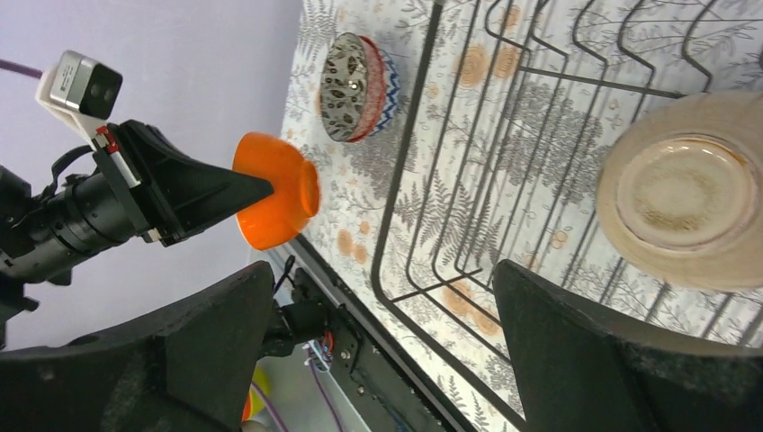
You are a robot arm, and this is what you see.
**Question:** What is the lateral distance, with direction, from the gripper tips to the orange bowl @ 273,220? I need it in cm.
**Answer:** That's 10.0cm left.

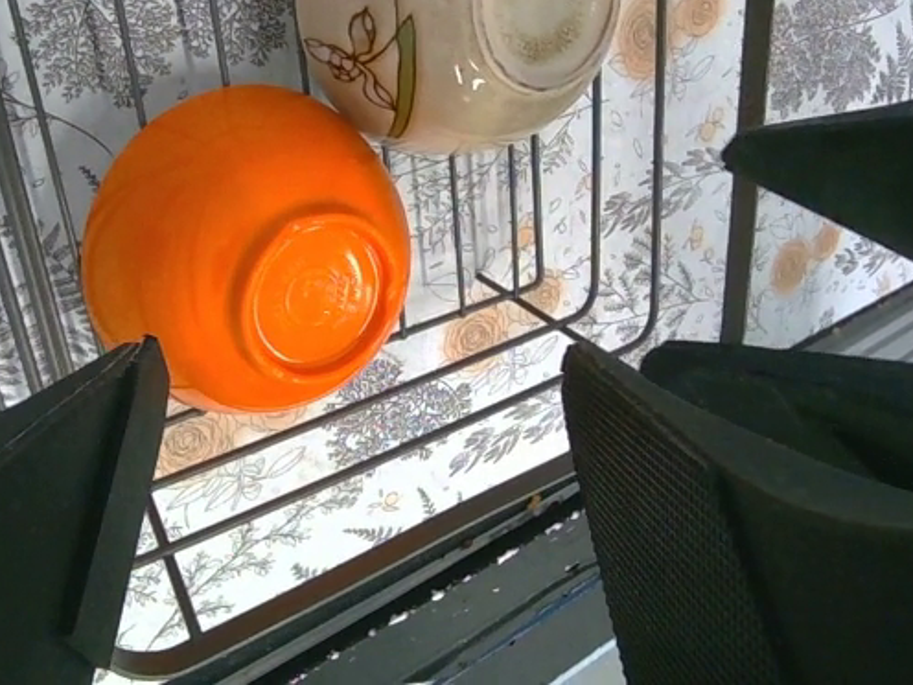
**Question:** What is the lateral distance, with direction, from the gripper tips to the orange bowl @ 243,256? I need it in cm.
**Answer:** That's 3.4cm left.

